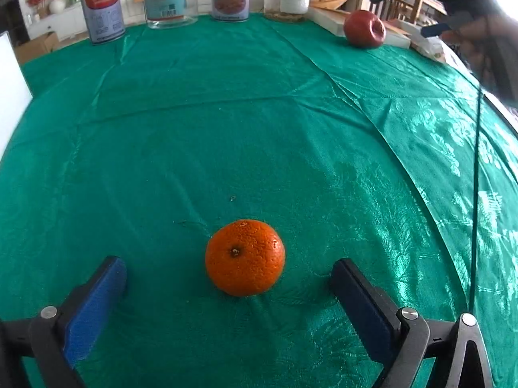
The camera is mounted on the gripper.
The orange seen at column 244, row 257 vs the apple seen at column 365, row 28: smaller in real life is the orange.
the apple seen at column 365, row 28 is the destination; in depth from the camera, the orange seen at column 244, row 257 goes farther
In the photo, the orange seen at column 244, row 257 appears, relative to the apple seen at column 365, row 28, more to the left.
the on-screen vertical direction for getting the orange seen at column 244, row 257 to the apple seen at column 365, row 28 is up
